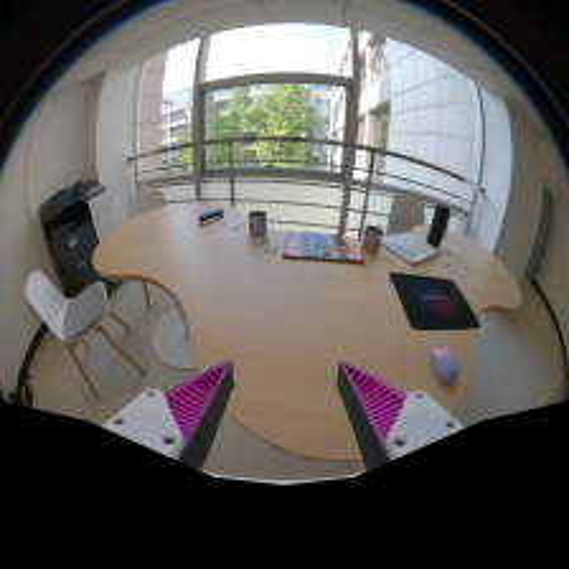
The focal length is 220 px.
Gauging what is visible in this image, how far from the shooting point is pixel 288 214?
84.97 inches

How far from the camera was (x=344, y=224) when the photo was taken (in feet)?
6.95

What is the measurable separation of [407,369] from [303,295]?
1.042ft

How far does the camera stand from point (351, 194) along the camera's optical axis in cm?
193.4

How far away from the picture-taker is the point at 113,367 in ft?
3.50

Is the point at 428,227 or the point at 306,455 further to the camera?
the point at 428,227

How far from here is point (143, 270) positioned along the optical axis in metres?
0.65

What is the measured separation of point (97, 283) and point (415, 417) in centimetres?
143.4

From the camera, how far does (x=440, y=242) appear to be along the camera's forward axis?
0.87m

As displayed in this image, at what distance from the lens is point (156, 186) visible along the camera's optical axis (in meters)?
2.12

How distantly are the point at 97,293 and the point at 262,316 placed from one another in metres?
1.05

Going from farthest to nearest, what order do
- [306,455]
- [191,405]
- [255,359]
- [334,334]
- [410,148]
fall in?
1. [410,148]
2. [334,334]
3. [255,359]
4. [306,455]
5. [191,405]

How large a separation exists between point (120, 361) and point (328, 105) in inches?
104.21

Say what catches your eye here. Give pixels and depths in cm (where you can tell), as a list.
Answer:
- laptop (323, 247): 78.0 cm
- table (255, 318): 50.4 cm
- white chair (72, 316)
- dark mouse mat (433, 303): 55.5 cm

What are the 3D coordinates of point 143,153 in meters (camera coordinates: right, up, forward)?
(-1.641, 1.510, 1.831)

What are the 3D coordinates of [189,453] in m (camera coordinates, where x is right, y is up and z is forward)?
(-0.039, -0.069, 0.063)

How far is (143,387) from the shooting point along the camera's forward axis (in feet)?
3.32

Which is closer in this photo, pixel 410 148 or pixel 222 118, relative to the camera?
pixel 222 118
